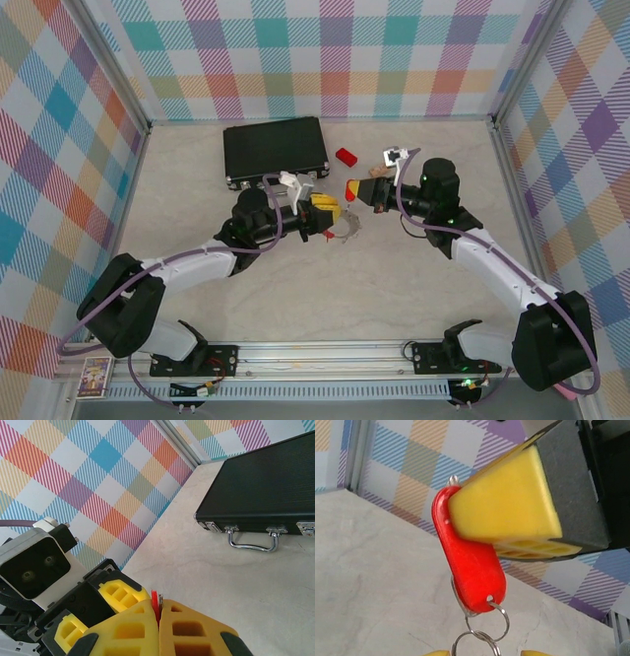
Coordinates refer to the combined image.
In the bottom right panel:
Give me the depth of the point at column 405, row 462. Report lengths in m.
0.747 meters.
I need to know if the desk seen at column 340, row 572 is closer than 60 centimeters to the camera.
Yes.
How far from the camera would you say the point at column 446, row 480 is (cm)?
72.3 centimeters.
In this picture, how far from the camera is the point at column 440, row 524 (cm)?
9.9 centimeters.
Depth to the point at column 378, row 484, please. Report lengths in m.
0.791 meters.
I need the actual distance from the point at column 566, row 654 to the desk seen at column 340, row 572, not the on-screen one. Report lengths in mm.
395 millimeters.
